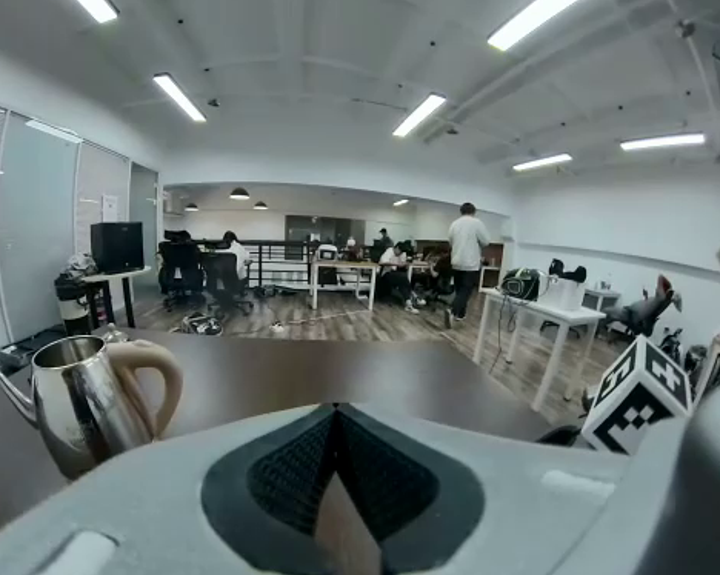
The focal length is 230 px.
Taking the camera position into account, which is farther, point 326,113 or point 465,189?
point 465,189

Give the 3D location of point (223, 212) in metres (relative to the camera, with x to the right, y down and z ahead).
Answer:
(-3.250, -1.827, 4.918)

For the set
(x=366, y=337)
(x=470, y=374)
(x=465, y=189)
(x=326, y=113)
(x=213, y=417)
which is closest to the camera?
(x=213, y=417)

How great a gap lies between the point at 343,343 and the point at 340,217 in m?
5.336

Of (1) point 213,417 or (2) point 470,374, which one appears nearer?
(1) point 213,417

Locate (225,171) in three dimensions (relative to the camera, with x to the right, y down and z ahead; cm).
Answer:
(-249.5, -222.1, 370.1)

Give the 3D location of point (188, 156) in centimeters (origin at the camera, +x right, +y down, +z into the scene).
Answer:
(-320.7, -255.1, 340.3)

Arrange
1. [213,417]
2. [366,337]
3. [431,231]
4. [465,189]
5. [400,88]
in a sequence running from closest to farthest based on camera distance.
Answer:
[213,417] < [366,337] < [400,88] < [465,189] < [431,231]

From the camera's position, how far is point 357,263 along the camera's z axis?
3444 millimetres

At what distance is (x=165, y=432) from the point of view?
25.6 centimetres

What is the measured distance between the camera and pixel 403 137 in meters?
4.377

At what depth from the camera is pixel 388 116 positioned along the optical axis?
3834mm

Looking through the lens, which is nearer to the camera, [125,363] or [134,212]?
[125,363]

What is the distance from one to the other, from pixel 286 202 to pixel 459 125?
4.017 m

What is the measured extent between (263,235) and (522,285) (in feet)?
17.449

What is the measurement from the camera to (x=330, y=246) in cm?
350.4

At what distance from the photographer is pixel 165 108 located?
271.7cm

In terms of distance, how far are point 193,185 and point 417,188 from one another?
4567 millimetres

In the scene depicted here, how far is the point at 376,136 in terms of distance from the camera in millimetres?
4243

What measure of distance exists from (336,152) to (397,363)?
4593 millimetres

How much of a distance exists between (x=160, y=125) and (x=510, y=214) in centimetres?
795.7

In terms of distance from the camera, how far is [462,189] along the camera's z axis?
4944mm

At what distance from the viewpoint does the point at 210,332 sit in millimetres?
2107
